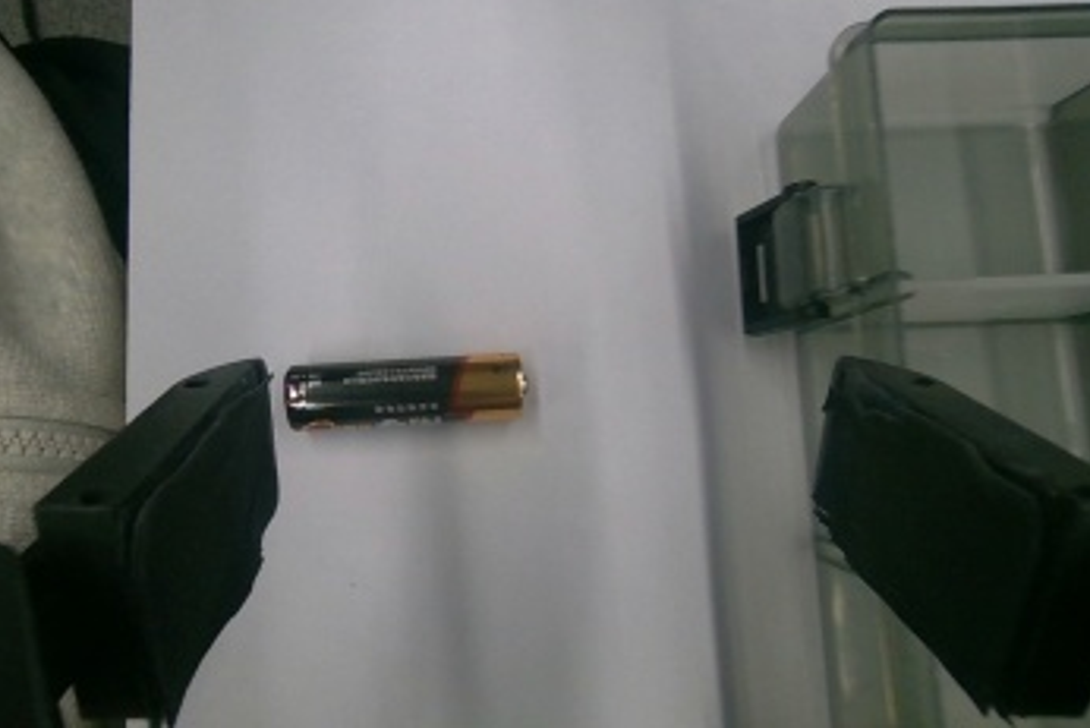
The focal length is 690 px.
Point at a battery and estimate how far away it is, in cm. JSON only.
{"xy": [404, 392], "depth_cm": 14.1}
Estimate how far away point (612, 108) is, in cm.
16.1
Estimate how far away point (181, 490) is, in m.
0.069
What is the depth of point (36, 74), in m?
0.264
